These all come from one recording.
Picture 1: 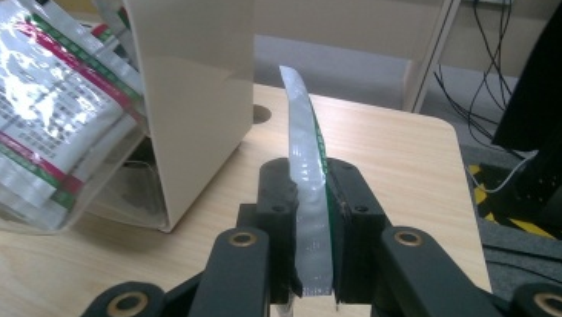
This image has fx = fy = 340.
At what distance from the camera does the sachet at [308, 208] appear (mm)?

90 mm

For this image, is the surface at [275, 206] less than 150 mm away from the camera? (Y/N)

Y

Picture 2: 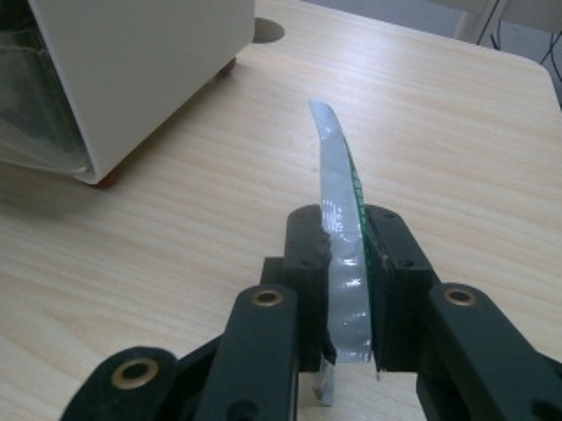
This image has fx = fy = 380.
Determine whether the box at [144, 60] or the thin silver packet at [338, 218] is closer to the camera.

the thin silver packet

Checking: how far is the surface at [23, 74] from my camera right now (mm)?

128 mm

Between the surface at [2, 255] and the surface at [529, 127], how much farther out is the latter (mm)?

93 mm

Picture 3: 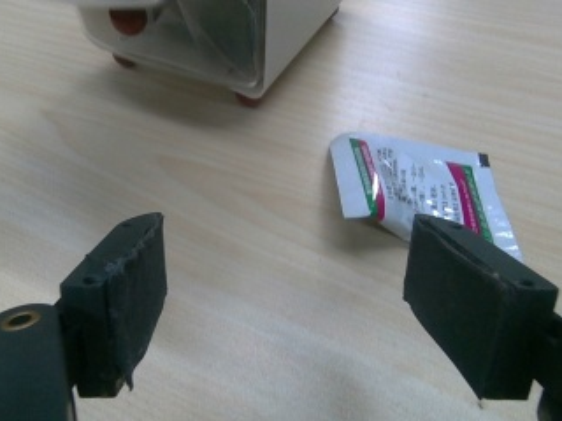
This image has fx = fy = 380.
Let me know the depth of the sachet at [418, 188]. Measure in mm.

177 mm

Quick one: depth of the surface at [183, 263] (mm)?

158 mm

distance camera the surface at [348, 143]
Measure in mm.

190 mm

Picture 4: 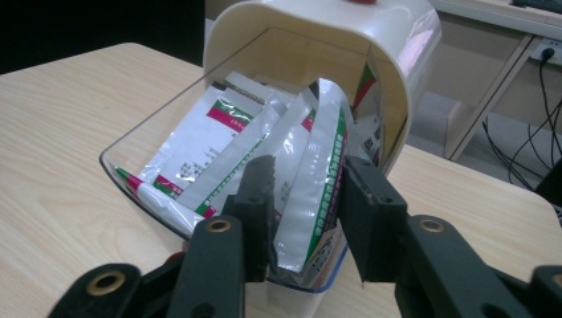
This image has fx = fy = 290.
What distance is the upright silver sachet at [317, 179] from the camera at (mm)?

96 mm

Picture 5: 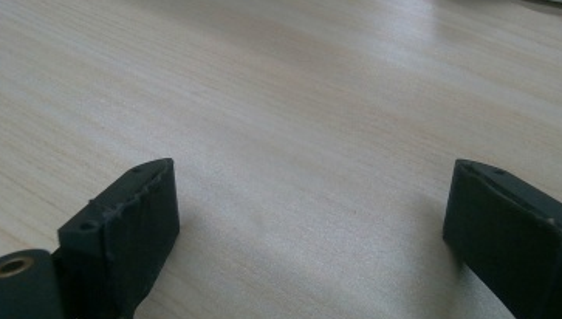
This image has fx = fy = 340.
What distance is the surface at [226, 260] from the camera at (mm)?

98 mm

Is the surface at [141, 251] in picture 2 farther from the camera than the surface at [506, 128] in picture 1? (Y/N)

N

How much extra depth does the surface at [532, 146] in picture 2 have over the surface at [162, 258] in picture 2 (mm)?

75 mm

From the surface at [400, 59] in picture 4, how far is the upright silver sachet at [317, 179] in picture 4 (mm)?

75 mm

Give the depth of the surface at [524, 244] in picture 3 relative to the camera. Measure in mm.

175 mm

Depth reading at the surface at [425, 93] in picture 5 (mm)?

125 mm

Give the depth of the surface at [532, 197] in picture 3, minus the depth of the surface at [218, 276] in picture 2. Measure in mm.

32 mm

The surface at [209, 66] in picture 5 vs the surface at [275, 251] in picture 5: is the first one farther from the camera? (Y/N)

Y

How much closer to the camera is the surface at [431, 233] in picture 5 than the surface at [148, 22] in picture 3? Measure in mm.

78 mm

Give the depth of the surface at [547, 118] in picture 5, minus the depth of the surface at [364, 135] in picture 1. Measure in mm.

-272 mm

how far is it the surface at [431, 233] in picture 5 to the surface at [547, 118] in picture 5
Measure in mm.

65 mm

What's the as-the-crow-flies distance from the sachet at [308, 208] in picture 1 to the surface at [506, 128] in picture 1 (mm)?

1347 mm

